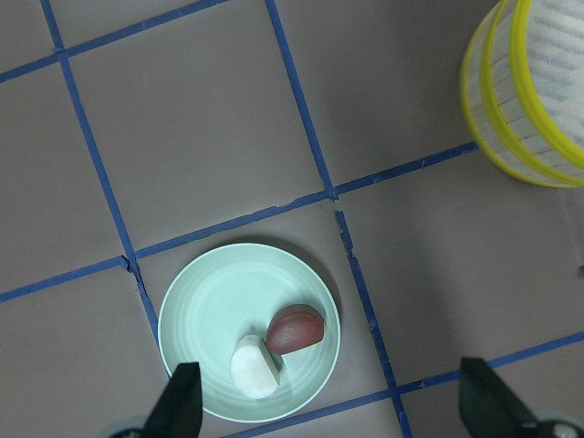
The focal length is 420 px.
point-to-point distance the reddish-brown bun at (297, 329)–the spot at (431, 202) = 0.20m
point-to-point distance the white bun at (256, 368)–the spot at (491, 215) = 0.31m
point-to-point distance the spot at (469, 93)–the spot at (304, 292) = 0.27m
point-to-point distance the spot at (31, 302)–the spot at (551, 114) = 0.58m
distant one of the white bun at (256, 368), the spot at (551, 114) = the white bun at (256, 368)
